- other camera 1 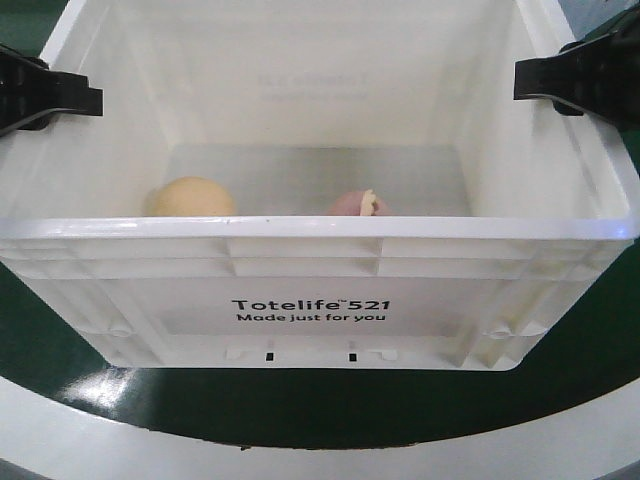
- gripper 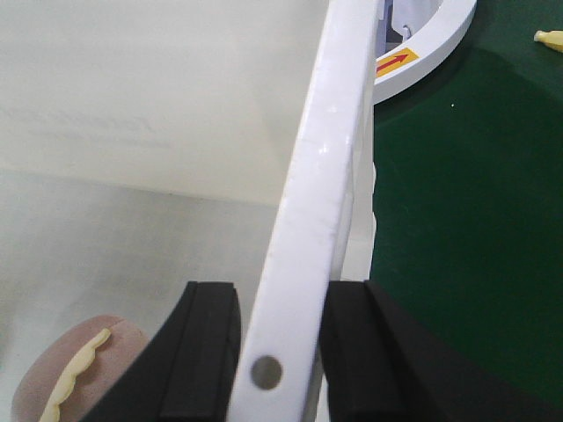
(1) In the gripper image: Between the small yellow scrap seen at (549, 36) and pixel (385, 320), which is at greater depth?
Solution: That's the small yellow scrap seen at (549, 36).
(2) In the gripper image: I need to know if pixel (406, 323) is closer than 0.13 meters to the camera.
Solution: Yep
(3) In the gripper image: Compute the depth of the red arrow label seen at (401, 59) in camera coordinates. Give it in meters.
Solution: Somewhere near 0.516 meters.
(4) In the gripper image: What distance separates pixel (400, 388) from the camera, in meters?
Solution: It's 0.075 meters away.
